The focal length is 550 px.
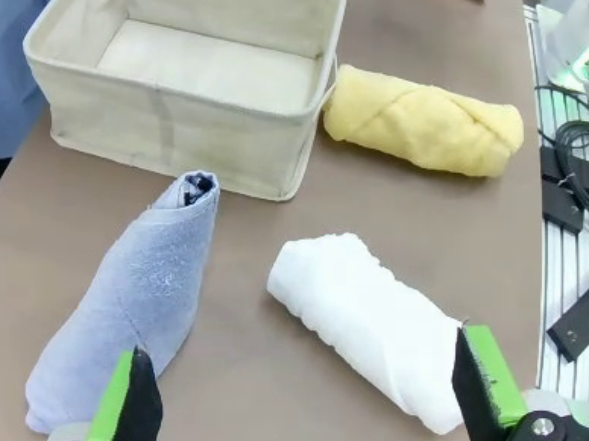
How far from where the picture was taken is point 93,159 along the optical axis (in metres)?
0.554

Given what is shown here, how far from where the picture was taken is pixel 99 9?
0.579 m

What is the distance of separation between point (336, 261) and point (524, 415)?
0.371 meters

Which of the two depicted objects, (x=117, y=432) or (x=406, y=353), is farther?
(x=406, y=353)

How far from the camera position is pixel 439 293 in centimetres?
54.7

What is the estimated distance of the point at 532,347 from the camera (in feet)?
1.750

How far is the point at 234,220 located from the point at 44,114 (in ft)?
0.832

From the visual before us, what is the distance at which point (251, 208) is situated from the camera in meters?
0.558

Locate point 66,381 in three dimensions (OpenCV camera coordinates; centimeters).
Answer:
(-17.4, 12.6, 38.7)

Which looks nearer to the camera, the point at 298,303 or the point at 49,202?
the point at 298,303

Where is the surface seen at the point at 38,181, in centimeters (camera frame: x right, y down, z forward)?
(-26.7, -4.0, 53.1)

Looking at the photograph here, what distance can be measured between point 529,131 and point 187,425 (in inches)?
21.50

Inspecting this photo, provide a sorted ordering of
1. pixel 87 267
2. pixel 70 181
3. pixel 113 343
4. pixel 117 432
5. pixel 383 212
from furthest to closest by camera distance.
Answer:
pixel 383 212, pixel 70 181, pixel 87 267, pixel 113 343, pixel 117 432

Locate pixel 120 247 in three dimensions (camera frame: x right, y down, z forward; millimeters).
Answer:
(-117, 19, 357)

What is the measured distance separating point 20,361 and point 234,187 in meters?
0.272

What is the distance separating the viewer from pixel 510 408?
4.06 inches

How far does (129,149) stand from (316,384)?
298 mm

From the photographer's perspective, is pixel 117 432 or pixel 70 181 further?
pixel 70 181

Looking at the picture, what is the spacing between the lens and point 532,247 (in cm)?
59.1

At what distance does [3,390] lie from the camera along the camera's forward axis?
0.430m

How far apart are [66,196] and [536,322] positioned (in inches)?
20.22

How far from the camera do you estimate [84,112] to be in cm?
50.3

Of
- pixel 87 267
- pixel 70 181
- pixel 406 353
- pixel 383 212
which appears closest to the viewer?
pixel 406 353
